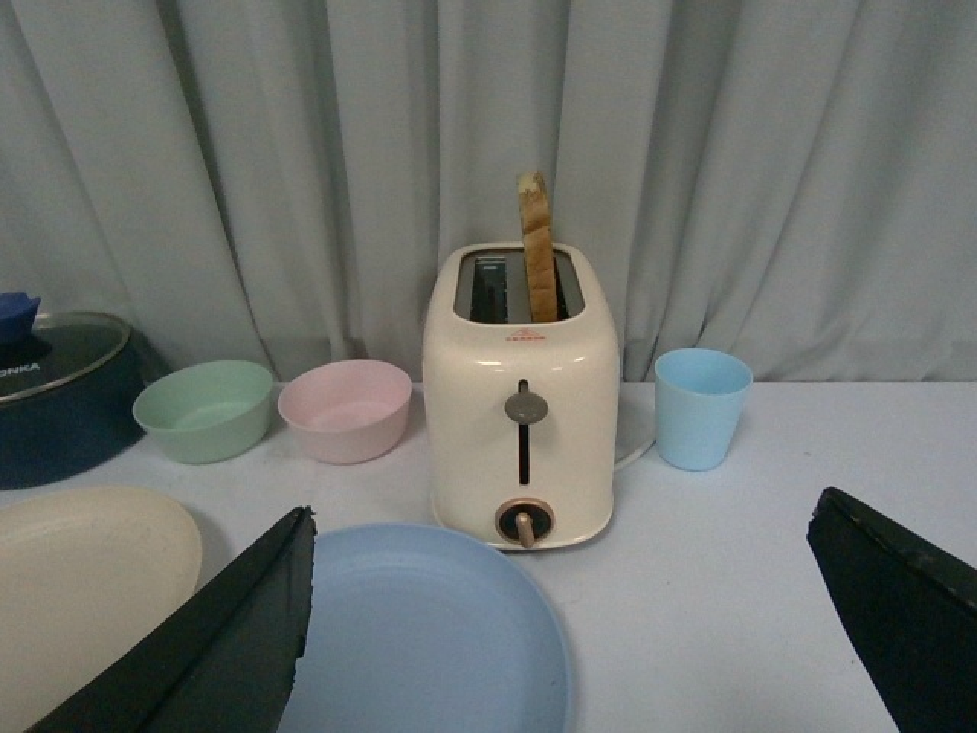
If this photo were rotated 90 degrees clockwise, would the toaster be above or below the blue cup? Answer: Above.
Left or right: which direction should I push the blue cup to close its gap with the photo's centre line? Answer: Left.
